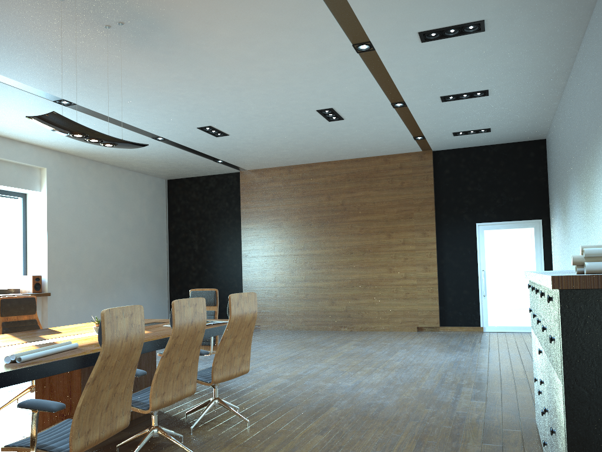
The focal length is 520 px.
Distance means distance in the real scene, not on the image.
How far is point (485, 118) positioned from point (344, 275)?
4.38 meters

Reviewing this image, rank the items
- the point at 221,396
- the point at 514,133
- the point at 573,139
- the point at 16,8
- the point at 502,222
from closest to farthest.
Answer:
the point at 16,8 < the point at 221,396 < the point at 573,139 < the point at 514,133 < the point at 502,222

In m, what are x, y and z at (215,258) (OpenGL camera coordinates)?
(-2.06, -0.21, -12.53)

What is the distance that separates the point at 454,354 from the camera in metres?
7.73

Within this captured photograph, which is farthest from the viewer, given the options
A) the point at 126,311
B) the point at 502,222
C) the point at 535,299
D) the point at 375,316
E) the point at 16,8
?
the point at 375,316

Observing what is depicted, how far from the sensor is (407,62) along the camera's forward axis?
6.13m

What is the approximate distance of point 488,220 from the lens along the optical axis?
34.0 feet

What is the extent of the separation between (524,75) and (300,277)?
252 inches

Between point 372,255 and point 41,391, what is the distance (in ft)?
25.6

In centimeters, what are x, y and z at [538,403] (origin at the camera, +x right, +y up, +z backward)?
(173, -112, -380)

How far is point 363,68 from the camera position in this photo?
6282 millimetres

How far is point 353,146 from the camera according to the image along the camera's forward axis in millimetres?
10165

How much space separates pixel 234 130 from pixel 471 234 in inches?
202

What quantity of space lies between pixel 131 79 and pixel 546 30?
4738 mm

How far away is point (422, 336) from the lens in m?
9.94

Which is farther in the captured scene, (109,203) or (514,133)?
(109,203)

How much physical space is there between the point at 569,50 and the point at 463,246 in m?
5.09

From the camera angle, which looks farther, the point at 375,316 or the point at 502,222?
the point at 375,316

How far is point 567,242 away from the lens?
766cm

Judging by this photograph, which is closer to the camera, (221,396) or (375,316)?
(221,396)

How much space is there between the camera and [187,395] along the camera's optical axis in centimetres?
381

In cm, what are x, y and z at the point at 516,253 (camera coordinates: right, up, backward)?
(421, -8, -1019)

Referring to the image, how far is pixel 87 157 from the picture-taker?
10434 millimetres
